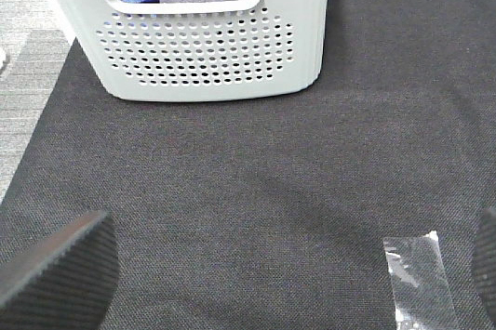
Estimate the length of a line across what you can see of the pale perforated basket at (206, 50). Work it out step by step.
True size ≈ 22.2 cm
Edge pixels: (60, 11), (326, 11)
Apparent size = 326 - 60 = 266 px
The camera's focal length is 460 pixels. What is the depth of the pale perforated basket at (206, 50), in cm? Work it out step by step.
Depth = focal length × true size / apparent size = 460 × 22.2 / 266 = 38.4 cm
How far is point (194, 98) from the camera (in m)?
0.462
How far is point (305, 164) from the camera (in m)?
0.420
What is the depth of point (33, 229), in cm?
38.3
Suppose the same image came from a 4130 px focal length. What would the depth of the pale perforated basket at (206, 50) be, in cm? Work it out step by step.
Depth = focal length × true size / apparent size = 4130 × 22.2 / 266 = 344.7 cm
